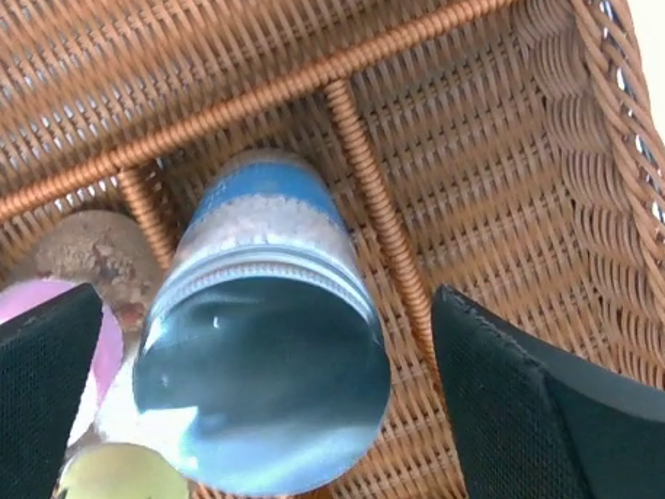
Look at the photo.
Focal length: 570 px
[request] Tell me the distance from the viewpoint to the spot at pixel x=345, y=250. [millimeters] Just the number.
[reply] 146
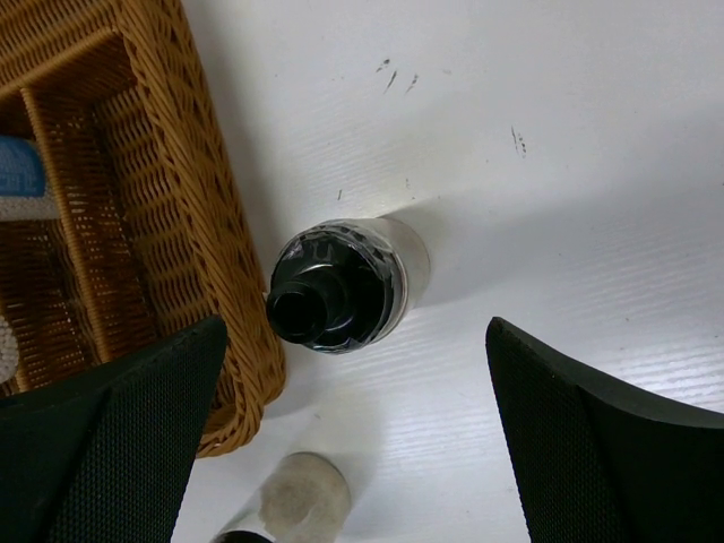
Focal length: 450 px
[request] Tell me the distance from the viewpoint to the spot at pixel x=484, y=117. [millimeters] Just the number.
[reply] 269
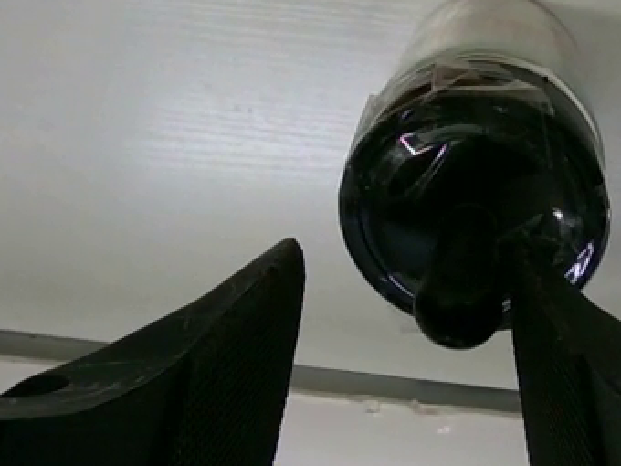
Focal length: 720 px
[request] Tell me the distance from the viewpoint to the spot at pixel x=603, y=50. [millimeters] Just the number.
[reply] 233
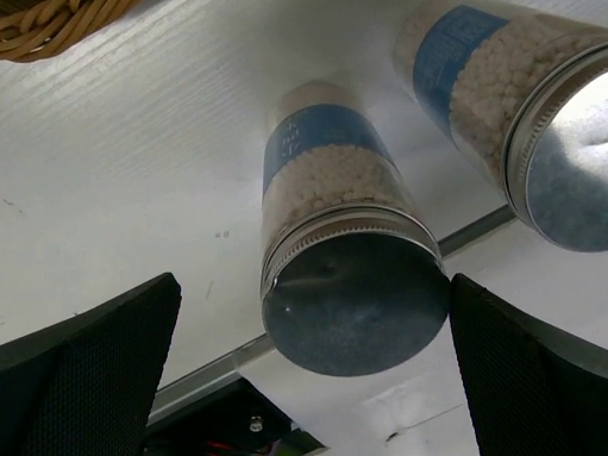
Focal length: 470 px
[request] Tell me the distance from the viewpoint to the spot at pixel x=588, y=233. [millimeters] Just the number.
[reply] 128
